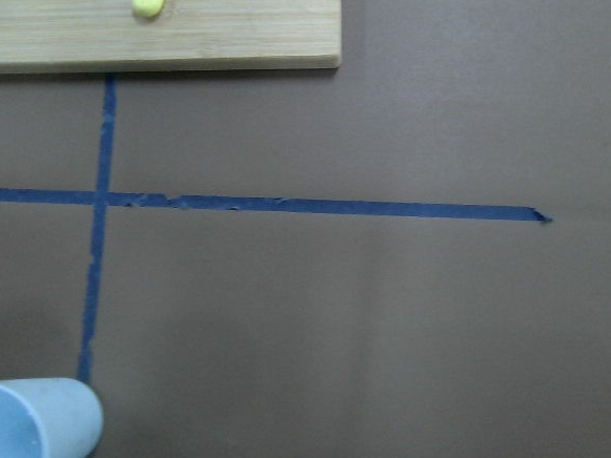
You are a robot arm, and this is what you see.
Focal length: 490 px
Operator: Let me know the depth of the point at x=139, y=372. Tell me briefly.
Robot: Close to 340 mm.
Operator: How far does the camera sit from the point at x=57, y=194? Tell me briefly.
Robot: It's roughly 361 mm from the lens.
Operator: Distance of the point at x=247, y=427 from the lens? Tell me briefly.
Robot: That's 330 mm.
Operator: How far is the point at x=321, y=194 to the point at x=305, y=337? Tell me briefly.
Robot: Around 101 mm.
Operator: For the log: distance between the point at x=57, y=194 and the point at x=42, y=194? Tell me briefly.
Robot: 11 mm or so.
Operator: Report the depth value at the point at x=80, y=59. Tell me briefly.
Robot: About 359 mm from the camera.
